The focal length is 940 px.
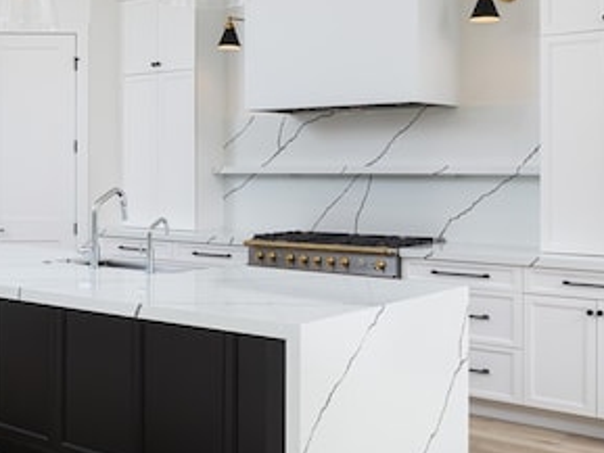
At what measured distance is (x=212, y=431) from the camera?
3030mm

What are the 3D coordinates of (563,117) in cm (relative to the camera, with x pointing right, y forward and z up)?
(125, 476, 53)

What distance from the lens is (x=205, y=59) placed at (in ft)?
20.4

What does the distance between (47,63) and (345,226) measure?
235 centimetres

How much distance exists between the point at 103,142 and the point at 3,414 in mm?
3075

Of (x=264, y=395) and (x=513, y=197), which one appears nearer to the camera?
(x=264, y=395)

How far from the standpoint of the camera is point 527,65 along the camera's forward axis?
5.26m

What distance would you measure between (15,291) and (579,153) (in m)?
2.85

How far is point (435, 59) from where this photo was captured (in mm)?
5192

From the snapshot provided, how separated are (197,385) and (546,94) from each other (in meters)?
2.61

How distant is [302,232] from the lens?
5.82 m

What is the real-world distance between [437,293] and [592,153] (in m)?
1.83

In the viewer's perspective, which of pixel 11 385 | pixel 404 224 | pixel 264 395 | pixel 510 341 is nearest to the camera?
pixel 264 395

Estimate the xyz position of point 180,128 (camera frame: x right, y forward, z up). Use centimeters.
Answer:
(-81, 621, 66)

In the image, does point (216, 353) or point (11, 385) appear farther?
point (11, 385)

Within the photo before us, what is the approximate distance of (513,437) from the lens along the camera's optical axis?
4.62 meters

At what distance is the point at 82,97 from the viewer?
6.31 meters

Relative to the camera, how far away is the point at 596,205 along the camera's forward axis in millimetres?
4682

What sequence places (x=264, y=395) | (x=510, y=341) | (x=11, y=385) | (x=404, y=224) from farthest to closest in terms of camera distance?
(x=404, y=224)
(x=510, y=341)
(x=11, y=385)
(x=264, y=395)

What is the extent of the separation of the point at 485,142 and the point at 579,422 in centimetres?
157

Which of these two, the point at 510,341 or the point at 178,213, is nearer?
the point at 510,341

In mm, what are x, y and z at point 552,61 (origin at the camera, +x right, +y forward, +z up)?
(1213, 4777, 812)

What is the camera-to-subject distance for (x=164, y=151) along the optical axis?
6302 mm
